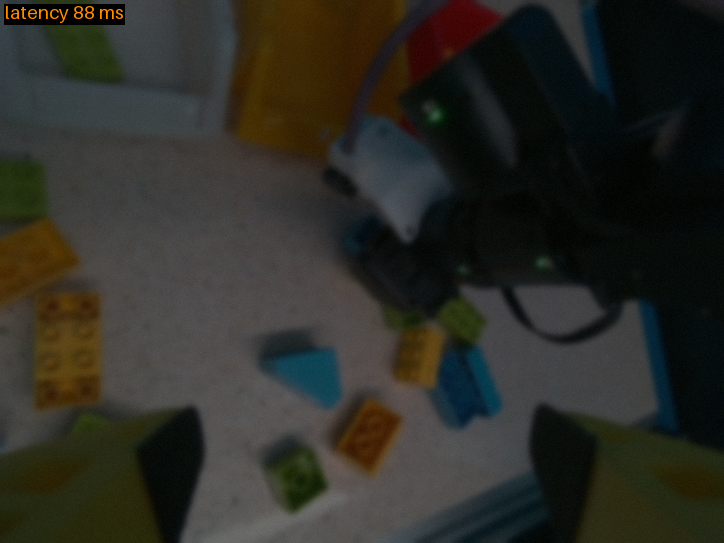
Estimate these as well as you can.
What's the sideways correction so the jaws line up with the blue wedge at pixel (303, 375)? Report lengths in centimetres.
4.5 left

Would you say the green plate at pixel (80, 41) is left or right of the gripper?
left

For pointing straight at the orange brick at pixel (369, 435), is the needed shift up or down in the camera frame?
down

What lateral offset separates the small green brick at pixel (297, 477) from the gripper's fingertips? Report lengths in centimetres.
4.9 left

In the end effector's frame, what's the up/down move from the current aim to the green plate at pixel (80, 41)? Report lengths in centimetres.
7.7 up

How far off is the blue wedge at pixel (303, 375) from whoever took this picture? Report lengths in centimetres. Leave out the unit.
30.5

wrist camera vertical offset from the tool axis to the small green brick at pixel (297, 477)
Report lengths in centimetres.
19.4 down

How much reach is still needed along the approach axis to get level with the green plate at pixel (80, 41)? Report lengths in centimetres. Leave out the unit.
24.7

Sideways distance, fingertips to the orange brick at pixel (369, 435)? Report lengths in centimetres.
0.1 right

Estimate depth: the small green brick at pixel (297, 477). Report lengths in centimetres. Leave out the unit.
30.5

